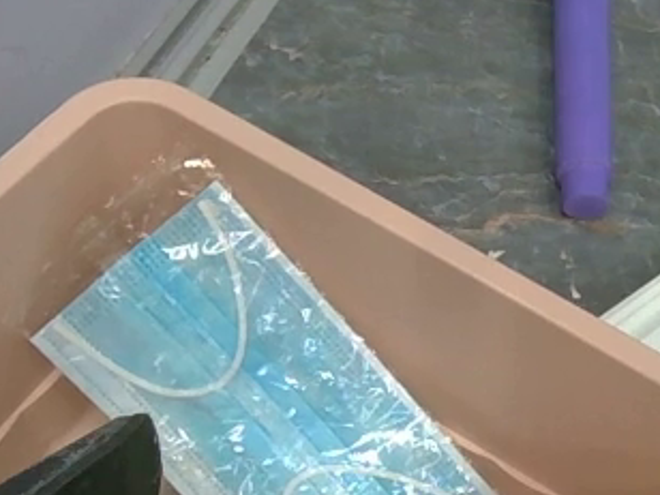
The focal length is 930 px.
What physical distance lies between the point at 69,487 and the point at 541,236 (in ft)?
1.363

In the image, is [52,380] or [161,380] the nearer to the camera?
[161,380]

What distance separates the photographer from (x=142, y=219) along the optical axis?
382 mm

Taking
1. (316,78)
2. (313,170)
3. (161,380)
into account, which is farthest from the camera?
(316,78)

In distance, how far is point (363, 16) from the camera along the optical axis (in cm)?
59.2

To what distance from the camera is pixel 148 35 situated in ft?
2.014

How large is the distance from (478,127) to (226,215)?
23.6 cm

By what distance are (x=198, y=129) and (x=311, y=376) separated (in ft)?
0.338

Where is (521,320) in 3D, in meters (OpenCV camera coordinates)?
(0.065, 0.025, 0.307)

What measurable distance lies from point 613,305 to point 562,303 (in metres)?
0.191

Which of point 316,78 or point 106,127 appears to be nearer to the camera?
point 106,127

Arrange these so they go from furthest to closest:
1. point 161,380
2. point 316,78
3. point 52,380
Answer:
point 316,78, point 52,380, point 161,380

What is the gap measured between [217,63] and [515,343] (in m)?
0.310

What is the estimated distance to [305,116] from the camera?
1.775ft

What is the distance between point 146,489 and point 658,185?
1.474 feet

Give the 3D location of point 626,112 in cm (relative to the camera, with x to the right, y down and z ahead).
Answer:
(18.3, -8.3, 56.0)

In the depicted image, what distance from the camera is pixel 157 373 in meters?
0.365

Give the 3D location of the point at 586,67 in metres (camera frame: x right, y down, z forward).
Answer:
(0.150, -0.105, 0.535)

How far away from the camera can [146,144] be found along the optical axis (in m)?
0.354

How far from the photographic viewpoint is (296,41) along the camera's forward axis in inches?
22.64

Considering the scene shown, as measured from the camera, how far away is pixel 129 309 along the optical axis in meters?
0.363

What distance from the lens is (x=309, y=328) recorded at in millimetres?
362
